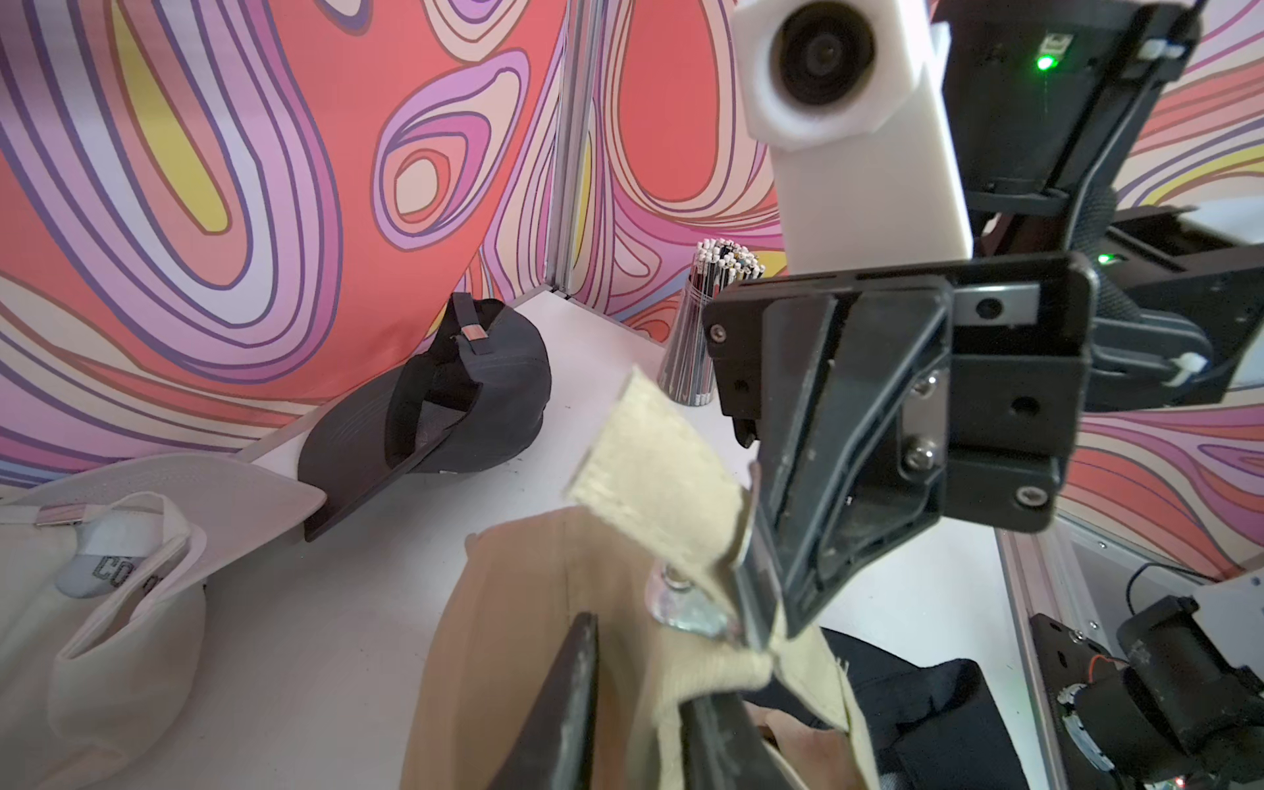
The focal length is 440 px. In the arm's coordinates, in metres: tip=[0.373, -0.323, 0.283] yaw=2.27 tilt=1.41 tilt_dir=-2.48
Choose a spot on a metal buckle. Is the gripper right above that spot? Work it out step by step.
Metal buckle: at (683, 610)
Going straight down, the gripper lands at: (635, 638)
Error right in the picture ≈ 0.003 m
Error up in the picture ≈ -0.008 m, ignoring height (the point only appears above the landing spot because of the viewpoint)
Picture right, in the arm's axes = (cos(yaw), sin(yaw)) = (cos(2.27), sin(2.27)) = (-0.644, 0.765)
Picture up, in the arm's axes = (-sin(yaw), cos(yaw)) = (-0.765, -0.644)
Move = error right × picture right + error up × picture up = 0.003 × (-0.644, 0.765) + (-0.008) × (-0.765, -0.644) = (0.004, 0.007) m
Target = tip + move = (0.373, -0.323) + (0.004, 0.007) = (0.377, -0.316) m
Distance to move = √(0.004² + 0.007²) = 0.008 m
Lined up (within 0.02 m)? 0.008 < 0.02, so yes
